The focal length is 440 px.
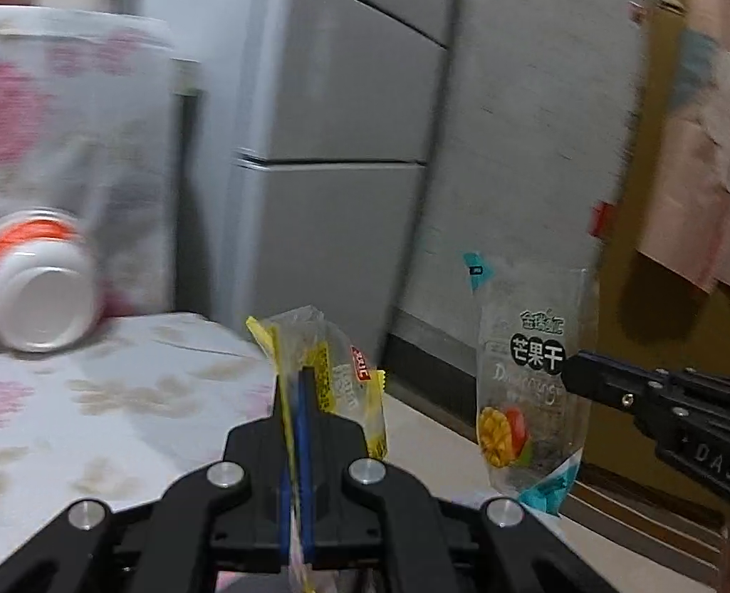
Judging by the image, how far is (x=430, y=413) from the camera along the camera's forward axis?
45.26 inches

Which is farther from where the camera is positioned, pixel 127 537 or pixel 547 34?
pixel 547 34

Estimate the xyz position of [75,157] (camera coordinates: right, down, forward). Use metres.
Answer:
(-0.287, -0.141, 0.356)

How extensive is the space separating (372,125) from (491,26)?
454 mm

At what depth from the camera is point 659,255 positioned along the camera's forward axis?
2.074 ft

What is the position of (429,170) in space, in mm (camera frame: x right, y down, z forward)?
(163, -303, 1038)

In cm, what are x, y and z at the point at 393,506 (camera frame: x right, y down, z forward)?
(0.6, 3.6, 7.1)

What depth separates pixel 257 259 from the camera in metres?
0.601

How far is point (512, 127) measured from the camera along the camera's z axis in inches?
35.51

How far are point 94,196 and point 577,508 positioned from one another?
3.735 ft

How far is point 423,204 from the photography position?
1.069 meters

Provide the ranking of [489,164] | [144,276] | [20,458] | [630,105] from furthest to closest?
1. [489,164]
2. [630,105]
3. [144,276]
4. [20,458]

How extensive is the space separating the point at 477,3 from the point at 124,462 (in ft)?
3.563

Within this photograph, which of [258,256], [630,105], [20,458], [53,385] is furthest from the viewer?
[630,105]

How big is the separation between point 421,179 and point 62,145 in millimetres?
763

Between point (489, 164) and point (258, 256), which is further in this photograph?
point (489, 164)

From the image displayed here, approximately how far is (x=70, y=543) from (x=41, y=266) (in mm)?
339

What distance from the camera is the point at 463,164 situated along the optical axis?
989 mm

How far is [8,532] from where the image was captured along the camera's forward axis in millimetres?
167

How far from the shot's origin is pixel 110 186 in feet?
1.294

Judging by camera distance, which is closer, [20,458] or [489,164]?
[20,458]

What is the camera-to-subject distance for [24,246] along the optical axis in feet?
0.952

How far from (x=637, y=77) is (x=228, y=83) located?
81.6cm
